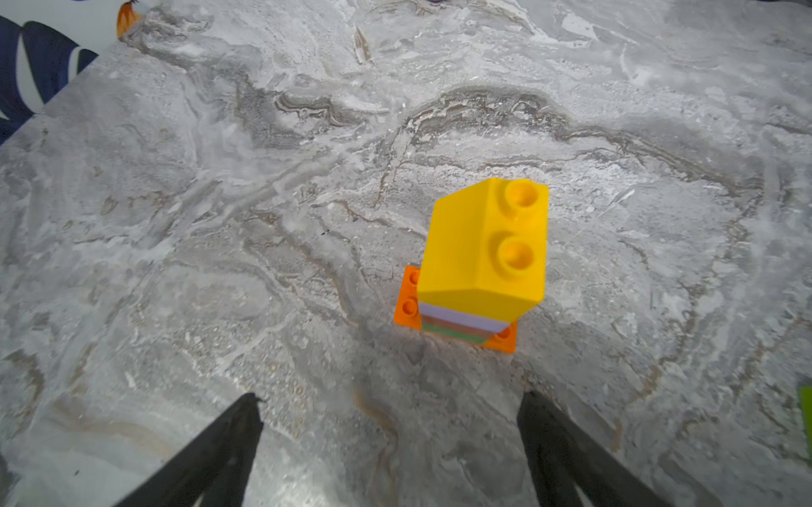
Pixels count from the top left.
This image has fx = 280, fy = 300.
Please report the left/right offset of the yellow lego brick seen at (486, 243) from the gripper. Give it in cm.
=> 2.7cm right.
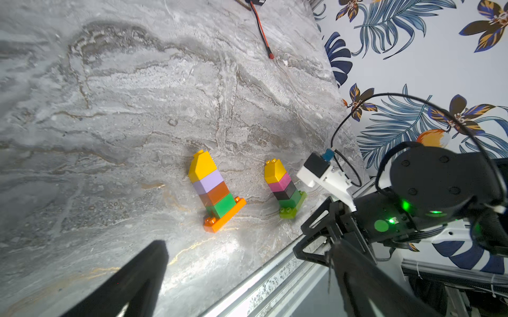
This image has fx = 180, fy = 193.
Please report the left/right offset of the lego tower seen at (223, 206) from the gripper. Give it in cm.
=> 3.9cm left.
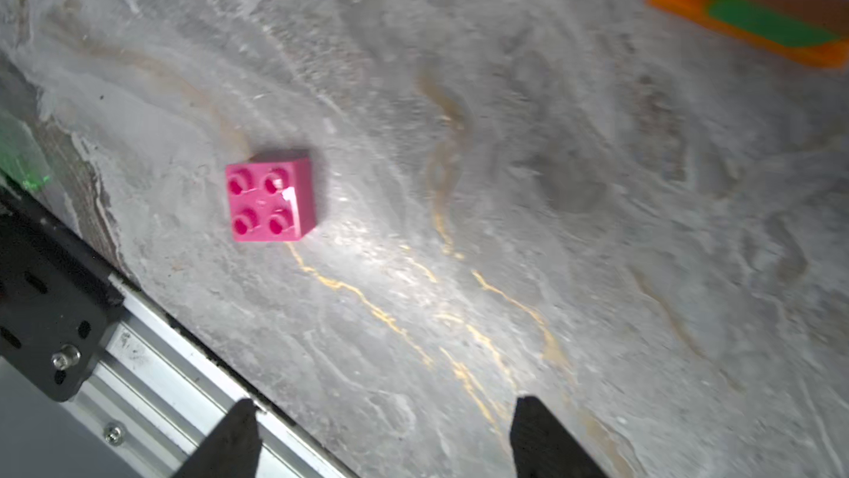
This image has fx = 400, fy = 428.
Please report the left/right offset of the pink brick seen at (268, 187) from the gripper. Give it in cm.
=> 5.2cm left.
